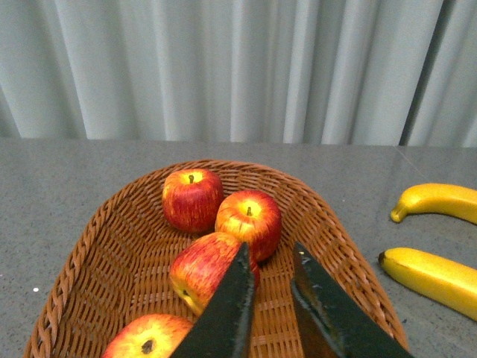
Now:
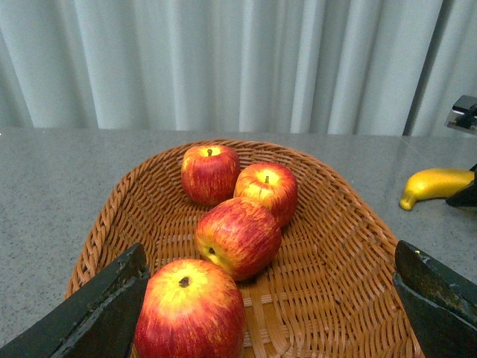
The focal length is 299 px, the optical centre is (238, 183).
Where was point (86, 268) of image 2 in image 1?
[48, 323]
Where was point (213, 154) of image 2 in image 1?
[195, 180]
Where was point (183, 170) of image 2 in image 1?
[163, 198]
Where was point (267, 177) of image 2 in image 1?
[249, 208]
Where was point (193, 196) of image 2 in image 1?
[174, 224]
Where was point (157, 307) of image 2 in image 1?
out of view
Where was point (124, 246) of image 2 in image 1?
[96, 287]
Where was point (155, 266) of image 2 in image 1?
[131, 304]
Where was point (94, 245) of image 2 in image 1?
[60, 293]
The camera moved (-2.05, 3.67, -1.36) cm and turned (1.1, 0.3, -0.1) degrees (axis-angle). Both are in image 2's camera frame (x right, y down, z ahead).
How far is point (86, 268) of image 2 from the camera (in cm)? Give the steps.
In image 1: (48, 323)
Lens distortion: small
With the camera's turn undone = (48, 323) rotated by (-1.1, -0.3, 0.1) degrees = (44, 330)
Shift in y = 330 - 268 = 62 px
Pixels from centre = 330 - 183 = 147 px
Depth = (focal length * move down - pixels from centre * move ahead) / shift = (299 * 3.67 - 147 * (-1.36)) / 62 = (1097.33 - (-199.92)) / 62 = 1297.25 / 62 = 20.9 cm
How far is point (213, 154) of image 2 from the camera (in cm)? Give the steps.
In image 1: (195, 180)
Lens distortion: small
With the camera's turn undone = (195, 180) rotated by (-1.1, -0.3, 0.1) degrees = (193, 186)
Shift in y = 186 - 154 = 32 px
Pixels from centre = 186 - 183 = 3 px
Depth = (focal length * move down - pixels from centre * move ahead) / shift = (299 * 3.67 - 3 * (-1.36)) / 32 = (1097.33 - (-4.08)) / 32 = 1101.41 / 32 = 34.4 cm
